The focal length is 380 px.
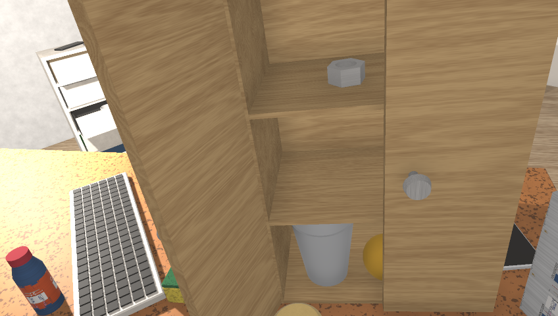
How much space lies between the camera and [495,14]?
31.4cm

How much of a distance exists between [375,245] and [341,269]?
6.0cm

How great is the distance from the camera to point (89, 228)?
2.450 ft

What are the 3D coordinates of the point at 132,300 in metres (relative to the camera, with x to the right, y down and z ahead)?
(-0.223, 0.217, 0.580)

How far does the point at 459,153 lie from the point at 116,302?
0.520m

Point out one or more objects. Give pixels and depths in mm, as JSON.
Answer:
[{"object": "bottle", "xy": [35, 281], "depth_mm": 565}, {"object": "cup", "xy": [325, 251], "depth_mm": 514}, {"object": "nut", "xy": [346, 74], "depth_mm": 425}, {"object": "keyboard", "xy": [110, 251], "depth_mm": 682}]

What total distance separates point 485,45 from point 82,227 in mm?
745

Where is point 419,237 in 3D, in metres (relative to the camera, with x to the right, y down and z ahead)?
(0.164, 0.093, 0.445)

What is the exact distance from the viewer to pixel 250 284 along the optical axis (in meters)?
0.462

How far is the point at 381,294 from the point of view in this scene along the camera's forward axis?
539 mm

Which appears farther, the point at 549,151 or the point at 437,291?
the point at 549,151

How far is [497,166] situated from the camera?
1.269 ft

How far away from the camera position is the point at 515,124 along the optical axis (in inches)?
14.23

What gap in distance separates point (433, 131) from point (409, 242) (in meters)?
0.147

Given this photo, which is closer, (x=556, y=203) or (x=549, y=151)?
(x=556, y=203)

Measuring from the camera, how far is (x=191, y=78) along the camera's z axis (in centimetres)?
32.2

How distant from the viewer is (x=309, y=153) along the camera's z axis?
24.04 inches

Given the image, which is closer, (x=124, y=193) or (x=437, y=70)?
(x=437, y=70)
